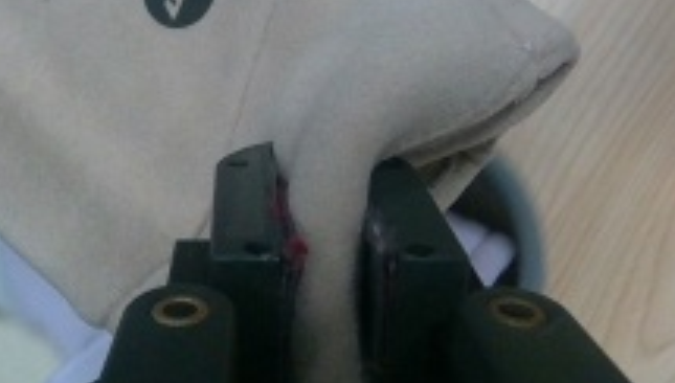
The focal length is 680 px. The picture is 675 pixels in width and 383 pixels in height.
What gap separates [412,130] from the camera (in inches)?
4.11

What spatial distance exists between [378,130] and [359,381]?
3.6 cm

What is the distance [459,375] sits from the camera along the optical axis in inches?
2.73

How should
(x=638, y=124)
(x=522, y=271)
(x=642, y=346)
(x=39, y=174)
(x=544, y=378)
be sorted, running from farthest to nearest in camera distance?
(x=638, y=124) > (x=642, y=346) > (x=522, y=271) > (x=39, y=174) > (x=544, y=378)

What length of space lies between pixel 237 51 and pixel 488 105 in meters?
0.05

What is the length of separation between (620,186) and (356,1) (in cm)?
15.4

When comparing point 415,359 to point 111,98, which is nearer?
point 415,359

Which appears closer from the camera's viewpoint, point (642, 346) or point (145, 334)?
point (145, 334)

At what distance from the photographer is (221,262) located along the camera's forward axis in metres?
0.07

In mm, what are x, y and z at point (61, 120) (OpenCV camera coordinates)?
(-52, -13, 122)

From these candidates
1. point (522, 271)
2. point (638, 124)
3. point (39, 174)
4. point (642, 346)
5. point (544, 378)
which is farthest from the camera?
point (638, 124)

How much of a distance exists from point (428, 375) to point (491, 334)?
13 millimetres

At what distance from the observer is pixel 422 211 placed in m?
0.09

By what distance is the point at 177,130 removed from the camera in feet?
0.40

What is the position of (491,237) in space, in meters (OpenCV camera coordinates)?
(0.034, 0.010, 0.161)

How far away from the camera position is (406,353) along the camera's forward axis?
7.9cm

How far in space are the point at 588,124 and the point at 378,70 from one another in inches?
6.56

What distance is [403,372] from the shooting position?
0.262 feet

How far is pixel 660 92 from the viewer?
0.25 m

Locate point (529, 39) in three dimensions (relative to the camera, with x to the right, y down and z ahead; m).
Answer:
(0.029, -0.024, 0.110)

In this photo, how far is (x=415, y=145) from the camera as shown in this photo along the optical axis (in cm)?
10.6

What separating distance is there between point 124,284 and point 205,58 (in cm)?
4.4

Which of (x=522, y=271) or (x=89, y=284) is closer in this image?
(x=89, y=284)
